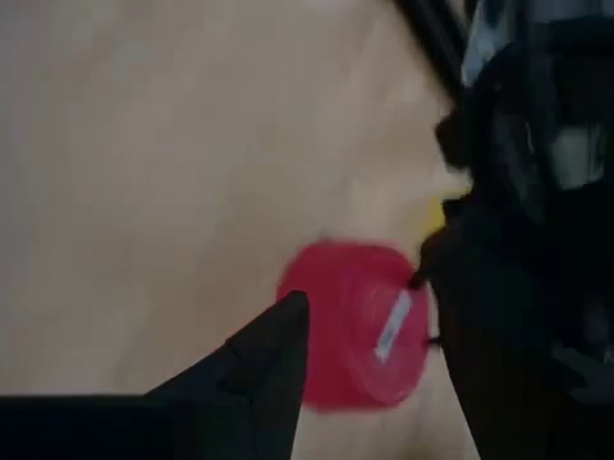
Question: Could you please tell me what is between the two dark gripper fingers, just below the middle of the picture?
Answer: A rounded red object with a whitish strip

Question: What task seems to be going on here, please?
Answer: A gripper seems to be reaching towards or handling a red object, though the exact task is unclear.

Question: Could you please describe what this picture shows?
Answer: It is a dim, blurry view of a light brown surface with a rounded red object near the dark gripper fingers, and some dark equipment on the right.

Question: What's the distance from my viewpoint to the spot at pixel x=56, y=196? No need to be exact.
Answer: around 18 cm

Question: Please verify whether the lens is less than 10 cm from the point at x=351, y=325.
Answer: no

